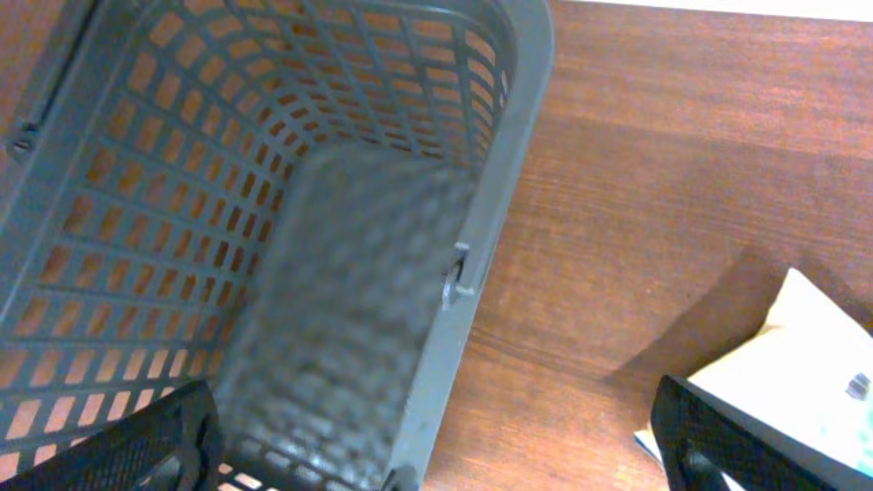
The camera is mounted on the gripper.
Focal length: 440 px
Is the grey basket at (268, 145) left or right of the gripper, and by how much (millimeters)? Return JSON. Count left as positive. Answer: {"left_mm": 176}
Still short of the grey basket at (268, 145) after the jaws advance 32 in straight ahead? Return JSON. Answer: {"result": false}
